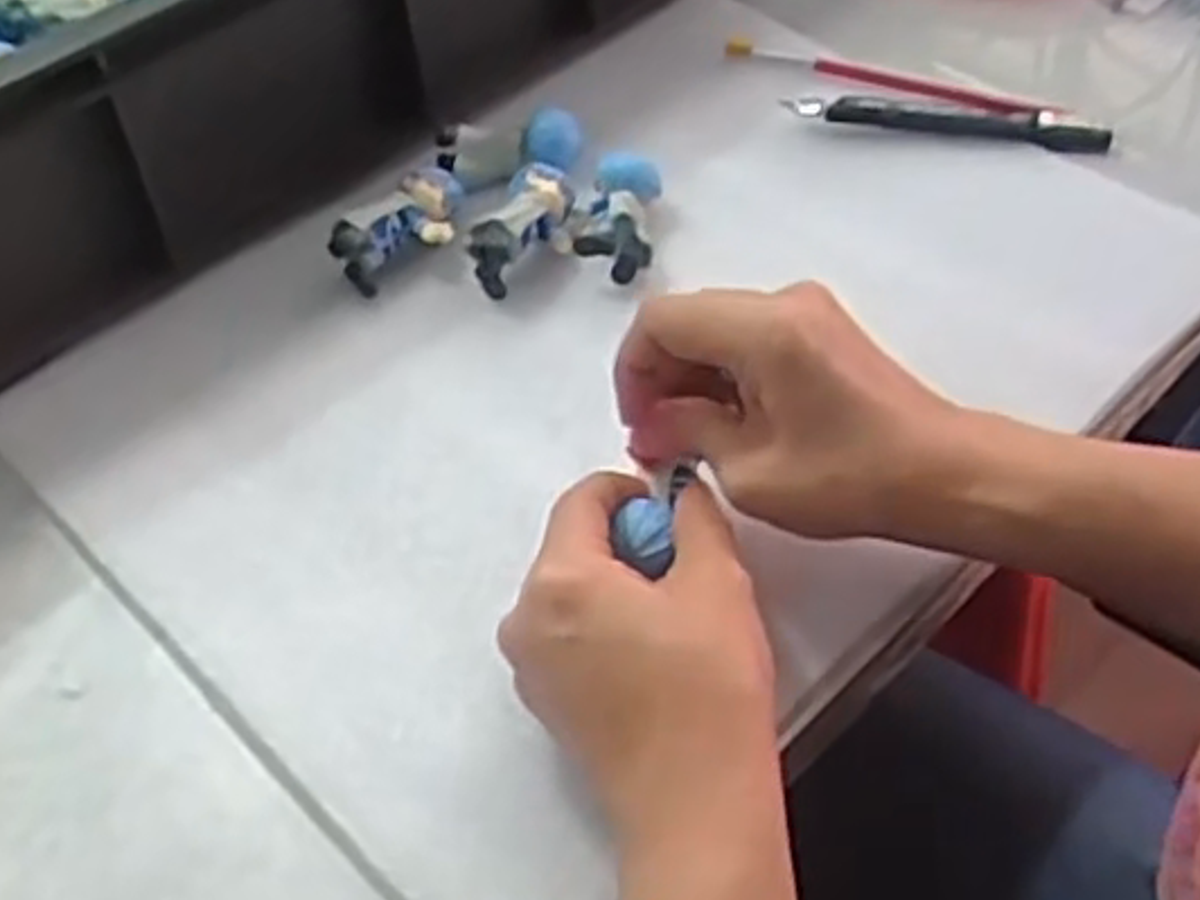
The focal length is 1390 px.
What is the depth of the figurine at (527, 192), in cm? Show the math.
Endpoints: (575, 117), (484, 290)
Real size ≈ 8.2 cm
Size in pixels = √((575 − 484)² + (290 − 117)²) = 195 px
Depth = focal length × real size / size in pixels = 1390 × 8.2 / 195 = 58.5 cm
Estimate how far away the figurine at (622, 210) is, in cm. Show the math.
Endpoints: (632, 152), (614, 283)
Real size ≈ 5.5 cm
Size in pixels = √((632 − 614)² + (283 − 152)²) = 132 px
Depth = focal length × real size / size in pixels = 1390 × 5.5 / 132 = 57.9 cm
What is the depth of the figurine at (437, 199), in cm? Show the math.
Endpoints: (346, 277), (521, 126)
Real size ≈ 9.8 cm
Size in pixels = √((521 − 346)² + (277 − 126)²) = 231 px
Depth = focal length × real size / size in pixels = 1390 × 9.8 / 231 = 59.0 cm
